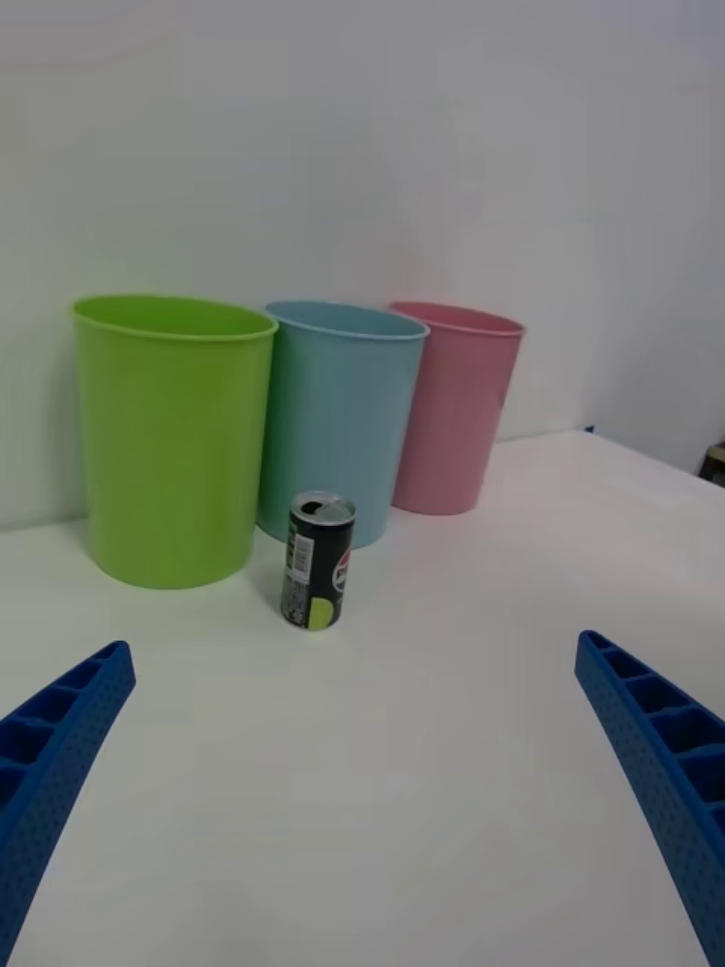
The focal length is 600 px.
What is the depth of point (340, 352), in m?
0.512
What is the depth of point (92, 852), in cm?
29.9
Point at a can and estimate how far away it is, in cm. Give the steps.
Location: (320, 562)
Edge pixels: (307, 628), (325, 495)
Apparent span = sqrt((325 - 307)**2 + (628 - 495)**2) = 134 px
Physical span ~ 11.0 cm
Depth = focal length * physical span / apparent span = 600 * 11.0 / 134 = 49.3 cm
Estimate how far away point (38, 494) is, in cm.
56.9
